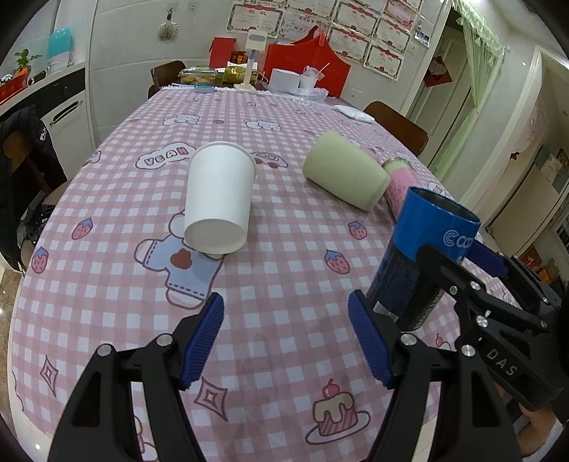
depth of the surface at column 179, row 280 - 0.167 metres
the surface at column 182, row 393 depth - 0.108 metres
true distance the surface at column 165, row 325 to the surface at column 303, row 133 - 0.444 metres
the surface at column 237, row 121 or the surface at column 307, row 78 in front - the surface at column 237, row 121
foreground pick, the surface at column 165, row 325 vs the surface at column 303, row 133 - the surface at column 165, row 325
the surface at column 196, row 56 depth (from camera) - 0.841 metres
